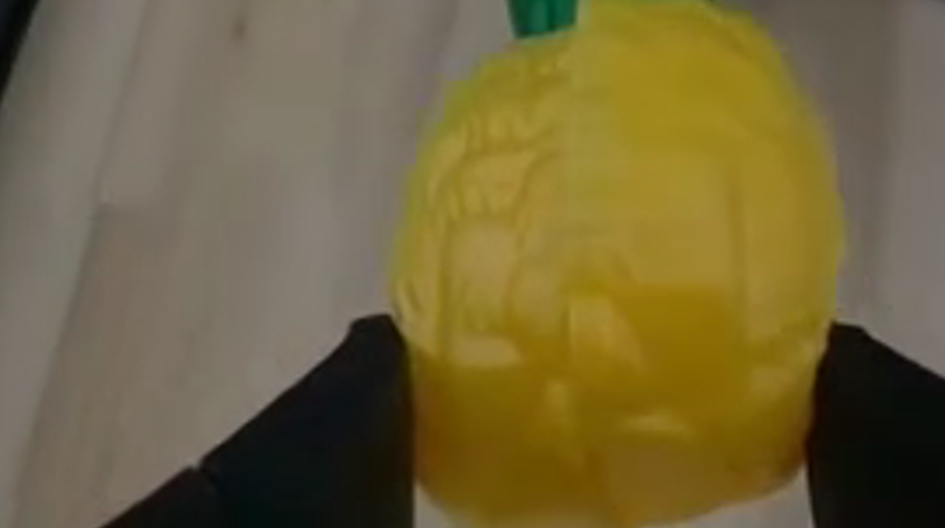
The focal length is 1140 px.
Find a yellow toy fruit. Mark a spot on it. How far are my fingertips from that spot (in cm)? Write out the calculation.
Where the fingertips would meet: at (613, 387), depth ≈ 11.0 cm
Yellow toy fruit: at (621, 232), depth ≈ 9.3 cm
Ahead = object depth − fingertip depth = 9.3 − 11.0 = -1.7 cm
Right of the fingertips ≈ -0.1 cm
Down from the fingertips ≈ -1.6 cm
Total distance = √(ahead² + right² + down²) = √((-1.7)² + (-0.1)² + (-1.6)²) = 2.3 cm
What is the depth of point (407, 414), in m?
0.093
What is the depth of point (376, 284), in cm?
33.2
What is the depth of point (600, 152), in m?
0.096
